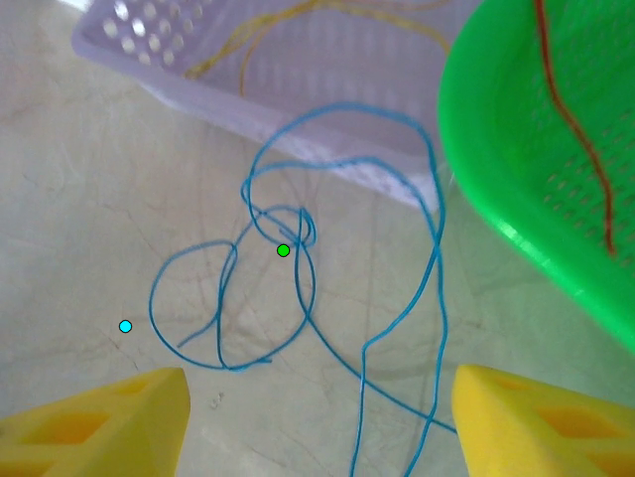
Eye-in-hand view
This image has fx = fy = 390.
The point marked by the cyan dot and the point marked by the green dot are 5.1 in apart.
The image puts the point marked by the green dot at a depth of 9.9 in.
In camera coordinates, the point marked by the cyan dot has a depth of 10.8 in.
